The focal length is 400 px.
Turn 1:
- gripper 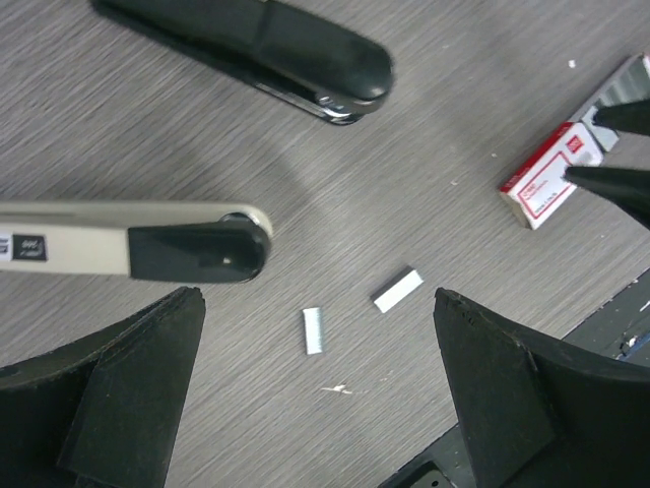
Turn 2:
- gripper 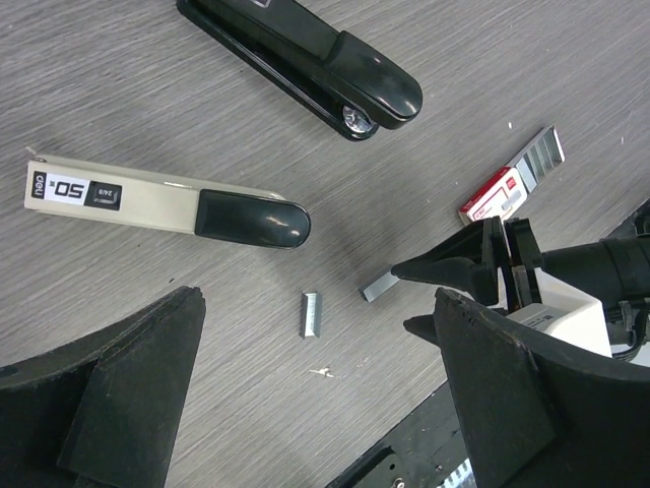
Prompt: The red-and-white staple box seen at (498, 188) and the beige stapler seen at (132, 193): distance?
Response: 30.0 cm

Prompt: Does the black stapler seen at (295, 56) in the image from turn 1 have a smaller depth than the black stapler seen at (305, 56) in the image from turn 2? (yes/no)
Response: yes

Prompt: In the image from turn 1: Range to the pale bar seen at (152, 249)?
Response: 18.3 cm

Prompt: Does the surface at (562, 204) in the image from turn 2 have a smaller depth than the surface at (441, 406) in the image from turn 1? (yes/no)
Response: no

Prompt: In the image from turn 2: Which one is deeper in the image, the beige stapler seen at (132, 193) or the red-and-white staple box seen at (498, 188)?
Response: the red-and-white staple box

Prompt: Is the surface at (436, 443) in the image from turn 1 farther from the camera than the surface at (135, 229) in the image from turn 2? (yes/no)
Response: yes

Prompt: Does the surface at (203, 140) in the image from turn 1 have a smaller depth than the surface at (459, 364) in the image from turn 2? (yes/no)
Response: no

